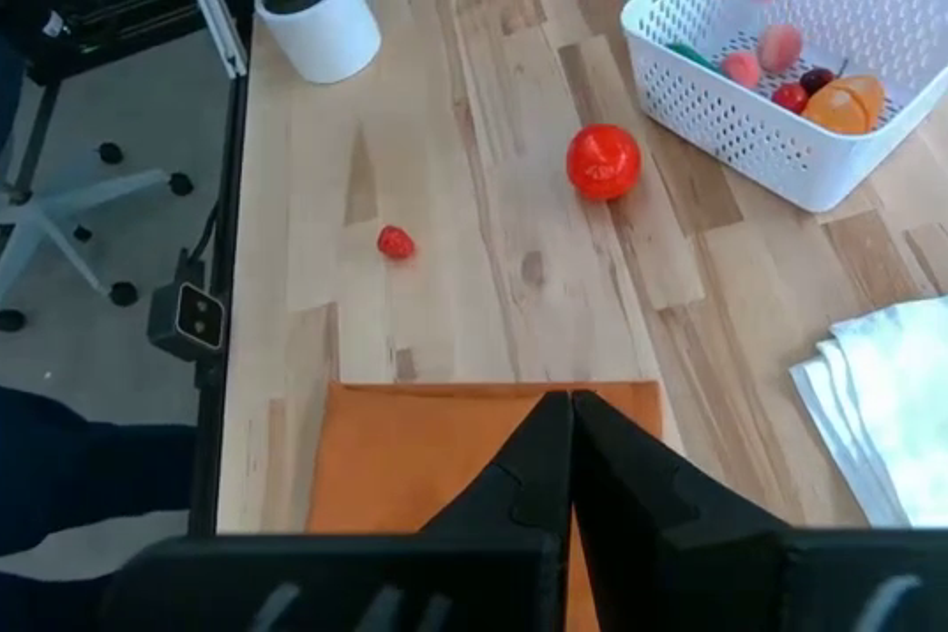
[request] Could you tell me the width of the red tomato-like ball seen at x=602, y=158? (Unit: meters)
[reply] 0.052 meters
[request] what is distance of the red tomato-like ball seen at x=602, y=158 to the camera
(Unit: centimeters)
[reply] 40.5 centimeters
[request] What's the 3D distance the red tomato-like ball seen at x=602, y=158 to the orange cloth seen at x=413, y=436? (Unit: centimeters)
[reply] 23.1 centimeters
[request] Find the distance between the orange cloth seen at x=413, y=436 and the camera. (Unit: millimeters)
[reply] 372 millimeters
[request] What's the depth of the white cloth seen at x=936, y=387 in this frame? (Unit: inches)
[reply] 12.6 inches
